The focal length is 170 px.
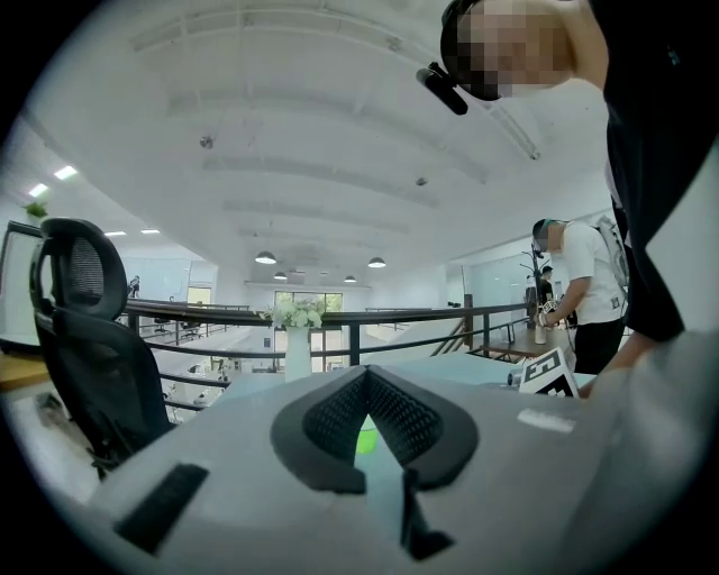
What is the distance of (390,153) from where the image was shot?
262.0 cm

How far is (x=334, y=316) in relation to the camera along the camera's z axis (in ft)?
3.081

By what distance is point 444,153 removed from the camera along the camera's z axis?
243.0 cm

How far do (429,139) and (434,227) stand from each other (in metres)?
2.694

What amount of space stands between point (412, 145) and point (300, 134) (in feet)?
6.203

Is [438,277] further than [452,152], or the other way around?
[438,277]

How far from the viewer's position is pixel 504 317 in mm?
3597

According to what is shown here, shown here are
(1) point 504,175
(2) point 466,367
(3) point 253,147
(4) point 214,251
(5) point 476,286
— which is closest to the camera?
(2) point 466,367

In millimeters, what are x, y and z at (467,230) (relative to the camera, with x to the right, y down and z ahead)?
(2542, -1332, 3669)

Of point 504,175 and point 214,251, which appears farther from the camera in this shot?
point 214,251

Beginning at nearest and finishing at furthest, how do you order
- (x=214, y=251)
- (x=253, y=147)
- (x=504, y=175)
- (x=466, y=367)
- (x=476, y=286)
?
(x=466, y=367) < (x=253, y=147) < (x=504, y=175) < (x=214, y=251) < (x=476, y=286)

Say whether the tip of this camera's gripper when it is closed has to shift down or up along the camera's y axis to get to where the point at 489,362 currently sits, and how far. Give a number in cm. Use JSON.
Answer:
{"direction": "down", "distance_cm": 34.9}

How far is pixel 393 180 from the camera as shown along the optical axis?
10.940ft

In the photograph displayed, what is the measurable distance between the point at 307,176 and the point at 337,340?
6.718 metres

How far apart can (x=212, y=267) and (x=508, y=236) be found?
25.151 ft

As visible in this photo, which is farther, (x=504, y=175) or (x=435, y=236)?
(x=435, y=236)

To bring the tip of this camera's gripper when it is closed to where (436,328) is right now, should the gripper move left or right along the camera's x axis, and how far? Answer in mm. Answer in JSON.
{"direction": "right", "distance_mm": 1458}

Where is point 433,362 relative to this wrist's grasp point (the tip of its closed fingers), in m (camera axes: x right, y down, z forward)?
(0.379, 0.378, 0.754)

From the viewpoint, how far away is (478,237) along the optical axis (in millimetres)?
3452

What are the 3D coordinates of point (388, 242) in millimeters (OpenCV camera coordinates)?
(866, -1537, 5888)

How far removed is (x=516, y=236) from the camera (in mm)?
2713

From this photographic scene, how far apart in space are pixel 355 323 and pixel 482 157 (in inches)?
145.37

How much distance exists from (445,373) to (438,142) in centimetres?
332.1

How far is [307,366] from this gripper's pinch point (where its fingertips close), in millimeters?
513

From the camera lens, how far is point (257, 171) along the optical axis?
9.097 ft

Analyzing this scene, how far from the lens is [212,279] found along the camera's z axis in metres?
4.029

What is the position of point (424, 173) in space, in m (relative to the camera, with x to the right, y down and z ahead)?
(1.247, -2.315, 3.036)
